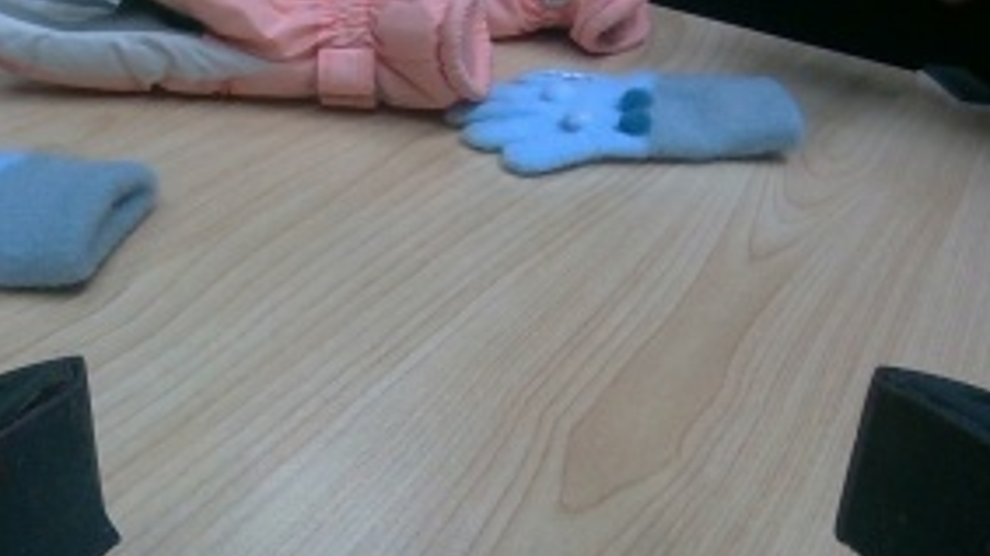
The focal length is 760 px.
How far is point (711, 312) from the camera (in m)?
0.217
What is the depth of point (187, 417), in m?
0.172
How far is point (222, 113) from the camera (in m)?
0.295
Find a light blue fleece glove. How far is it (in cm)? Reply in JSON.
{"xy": [561, 120], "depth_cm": 28.9}
